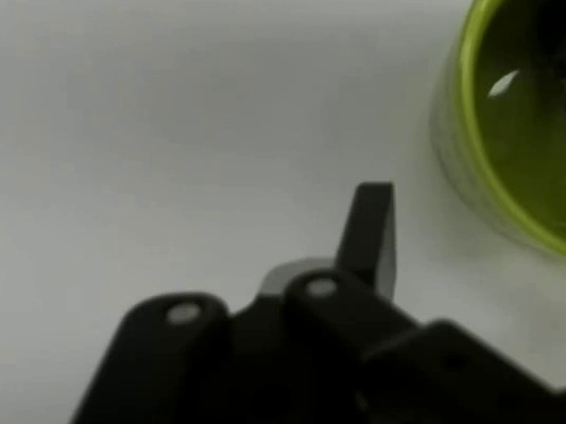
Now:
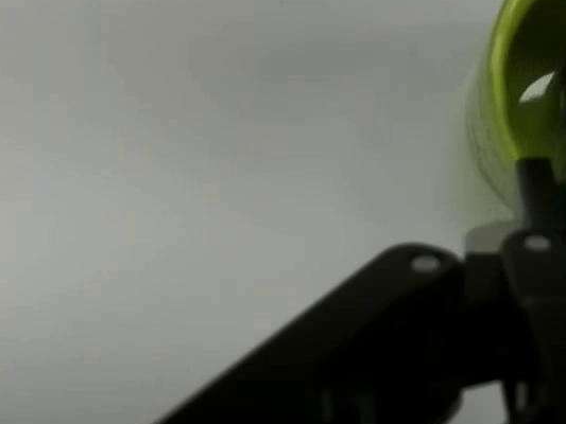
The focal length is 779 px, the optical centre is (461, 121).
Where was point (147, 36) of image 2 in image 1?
[74, 18]
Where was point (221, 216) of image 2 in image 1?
[154, 219]
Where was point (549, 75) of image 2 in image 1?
[516, 73]
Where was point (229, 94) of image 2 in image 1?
[166, 85]
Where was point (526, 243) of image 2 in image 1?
on the gripper
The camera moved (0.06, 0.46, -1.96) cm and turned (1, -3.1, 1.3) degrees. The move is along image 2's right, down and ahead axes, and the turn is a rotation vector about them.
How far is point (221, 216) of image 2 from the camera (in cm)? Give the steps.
Match in image 1: (154, 219)
Lens distortion: small
Corrected for the turn = (154, 219) rotated by (-1, 3.1, -1.3) degrees = (203, 237)
Disparity in y = 237 − 216 = 21 px
Pixels from centre = 237 − 121 = 116 px
Depth = (focal length × move down − pixels from centre × move ahead) ÷ disparity = (779 × 0.46 − 116 × (-1.96)) ÷ 21 = (358.34 − (-227.36)) ÷ 21 = 585.7 ÷ 21 = 27.9 cm
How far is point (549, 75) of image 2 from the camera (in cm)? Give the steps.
Match in image 1: (516, 73)
Lens distortion: small
Corrected for the turn = (516, 73) rotated by (-1, 3.1, -1.3) degrees = (558, 85)
Disparity in y = 85 − 75 = 10 px
Pixels from centre = 85 − 121 = -36 px
Depth = (focal length × move down − pixels from centre × move ahead) ÷ disparity = (779 × 0.46 − (-36) × (-1.96)) ÷ 10 = (358.34 − 70.56) ÷ 10 = 287.78 ÷ 10 = 28.8 cm
